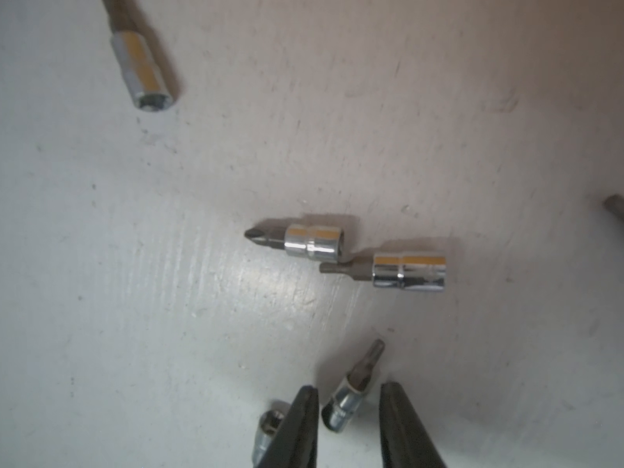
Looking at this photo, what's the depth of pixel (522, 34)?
Somewhere near 6.8 cm.
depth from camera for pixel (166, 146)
The camera is 9.2 cm from pixel (166, 146).
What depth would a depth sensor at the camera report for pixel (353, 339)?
The depth is 8.9 cm.
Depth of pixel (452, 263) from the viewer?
8.1 cm, roughly.
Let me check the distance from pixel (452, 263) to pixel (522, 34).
I get 6.1 cm.
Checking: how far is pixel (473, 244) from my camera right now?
Depth: 8.0 cm.
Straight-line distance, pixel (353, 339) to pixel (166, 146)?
Looks like 8.9 cm.
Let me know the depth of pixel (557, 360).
It's 8.1 cm away.
